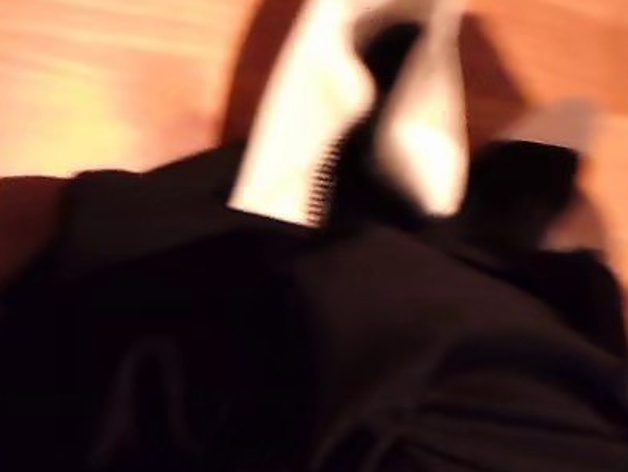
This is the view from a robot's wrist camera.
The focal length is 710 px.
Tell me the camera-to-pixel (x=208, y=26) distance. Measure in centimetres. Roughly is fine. 19 centimeters
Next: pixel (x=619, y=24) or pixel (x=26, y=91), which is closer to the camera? pixel (x=26, y=91)
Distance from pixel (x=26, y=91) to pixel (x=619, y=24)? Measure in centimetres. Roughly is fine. 24 centimeters
